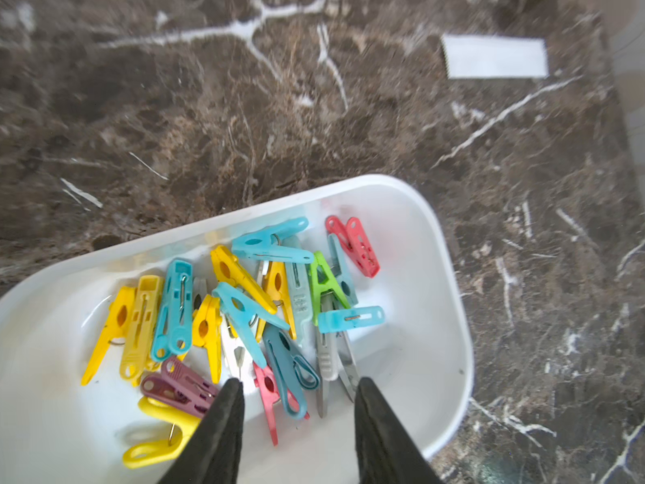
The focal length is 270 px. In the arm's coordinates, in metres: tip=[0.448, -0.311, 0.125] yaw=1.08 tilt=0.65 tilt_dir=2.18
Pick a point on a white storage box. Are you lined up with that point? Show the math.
White storage box: at (40, 428)
Going straight down, the gripper lands at: (256, 340)
Error right in the picture ≈ -0.103 m
Error up in the picture ≈ -0.029 m
Picture right, in the arm's axes = (cos(yaw), sin(yaw)) = (cos(1.08), sin(1.08)) = (0.471, 0.882)
Picture up, in the arm's axes = (-sin(yaw), cos(yaw)) = (-0.882, 0.471)
Move = error right × picture right + error up × picture up = -0.103 × (0.471, 0.882) + (-0.029) × (-0.882, 0.471) = (-0.023, -0.105) m
Target = tip + move = (0.448, -0.311) + (-0.023, -0.105) = (0.425, -0.416) m
Length of the move = √((-0.023)² + (-0.105)²) = 0.107 m
Lined up (within 0.02 m)? 0.107 ≥ 0.02, so no
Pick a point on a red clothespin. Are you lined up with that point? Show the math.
Red clothespin: at (349, 232)
Going straight down, the gripper lands at: (256, 340)
Error right in the picture ≈ 0.066 m
Error up in the picture ≈ 0.065 m
Picture right, in the arm's axes = (cos(yaw), sin(yaw)) = (cos(1.08), sin(1.08)) = (0.471, 0.882)
Picture up, in the arm's axes = (-sin(yaw), cos(yaw)) = (-0.882, 0.471)
Move = error right × picture right + error up × picture up = 0.066 × (0.471, 0.882) + 0.065 × (-0.882, 0.471) = (-0.026, 0.089) m
Target = tip + move = (0.448, -0.311) + (-0.026, 0.089) = (0.422, -0.222) m
Length of the move = √((-0.026)² + 0.089²) = 0.093 m
Lined up (within 0.02 m)? 0.093 ≥ 0.02, so no
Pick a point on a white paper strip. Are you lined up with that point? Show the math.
White paper strip: at (479, 56)
Going straight down, the gripper lands at: (256, 340)
Error right in the picture ≈ 0.237 m
Error up in the picture ≈ 0.249 m
Picture right, in the arm's axes = (cos(yaw), sin(yaw)) = (cos(1.08), sin(1.08)) = (0.471, 0.882)
Picture up, in the arm's axes = (-sin(yaw), cos(yaw)) = (-0.882, 0.471)
Move = error right × picture right + error up × picture up = 0.237 × (0.471, 0.882) + 0.249 × (-0.882, 0.471) = (-0.108, 0.326) m
Target = tip + move = (0.448, -0.311) + (-0.108, 0.326) = (0.340, 0.015) m
Length of the move = √((-0.108)² + 0.326²) = 0.343 m
Lined up (within 0.02 m)? 0.343 ≥ 0.02, so no
